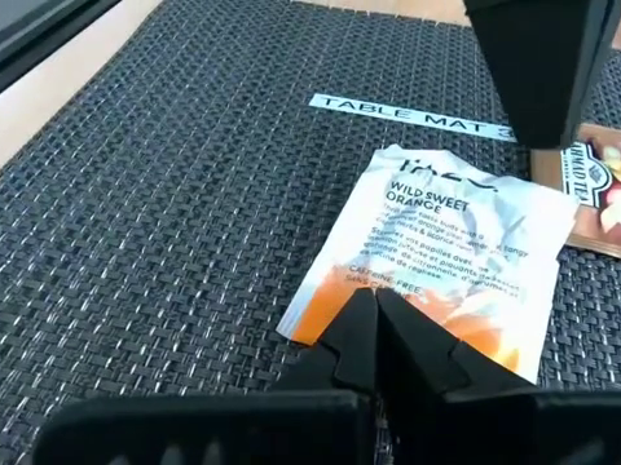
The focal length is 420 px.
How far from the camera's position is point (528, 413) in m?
0.035

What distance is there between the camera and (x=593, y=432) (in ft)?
0.111

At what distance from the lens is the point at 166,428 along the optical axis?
0.036 meters

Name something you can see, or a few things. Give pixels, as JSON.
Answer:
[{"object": "white strip", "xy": [408, 115]}, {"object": "grey woven mat", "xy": [113, 194]}]

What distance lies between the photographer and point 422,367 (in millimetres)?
64

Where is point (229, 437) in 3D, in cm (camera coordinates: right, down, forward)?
(-0.7, 1.7, 3.6)

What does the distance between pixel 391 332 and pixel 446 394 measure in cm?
2.7

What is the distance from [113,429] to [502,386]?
0.049m

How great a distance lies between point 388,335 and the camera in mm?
84

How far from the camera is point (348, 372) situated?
0.206 ft

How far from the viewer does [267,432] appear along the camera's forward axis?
0.035 metres

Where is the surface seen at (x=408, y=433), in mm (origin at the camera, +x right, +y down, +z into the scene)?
(18, 36, 74)

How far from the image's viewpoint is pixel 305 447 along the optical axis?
0.117ft
